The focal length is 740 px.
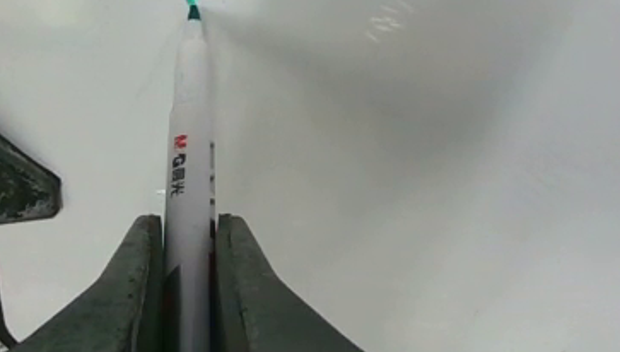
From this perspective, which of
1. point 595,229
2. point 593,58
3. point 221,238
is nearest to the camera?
point 221,238

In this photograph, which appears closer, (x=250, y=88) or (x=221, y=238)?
(x=221, y=238)

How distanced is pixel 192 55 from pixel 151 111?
32 mm

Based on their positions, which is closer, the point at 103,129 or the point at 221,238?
the point at 221,238

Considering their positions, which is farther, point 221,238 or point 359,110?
point 359,110

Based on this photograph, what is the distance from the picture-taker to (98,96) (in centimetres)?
19.9

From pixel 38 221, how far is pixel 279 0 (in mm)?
104

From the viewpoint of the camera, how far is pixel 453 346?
0.793 ft

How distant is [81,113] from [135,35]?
0.100 feet

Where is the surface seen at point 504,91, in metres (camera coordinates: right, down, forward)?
(0.048, -0.021, 0.193)

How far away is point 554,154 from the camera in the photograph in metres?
0.20

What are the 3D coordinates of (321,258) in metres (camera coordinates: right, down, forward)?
(0.003, 0.025, 0.226)

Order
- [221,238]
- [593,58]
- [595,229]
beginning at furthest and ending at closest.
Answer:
1. [595,229]
2. [593,58]
3. [221,238]

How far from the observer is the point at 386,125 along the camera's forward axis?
0.20 metres

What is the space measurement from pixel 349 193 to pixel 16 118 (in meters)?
0.10

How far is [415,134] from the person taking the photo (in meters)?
0.20

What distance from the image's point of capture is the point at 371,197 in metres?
0.21

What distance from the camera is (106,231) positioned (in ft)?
0.73

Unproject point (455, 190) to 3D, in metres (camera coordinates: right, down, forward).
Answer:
(0.038, 0.004, 0.210)

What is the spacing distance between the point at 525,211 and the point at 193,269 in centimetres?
12.1

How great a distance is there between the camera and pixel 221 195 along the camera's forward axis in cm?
21.5

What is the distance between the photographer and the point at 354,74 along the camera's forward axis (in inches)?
7.58
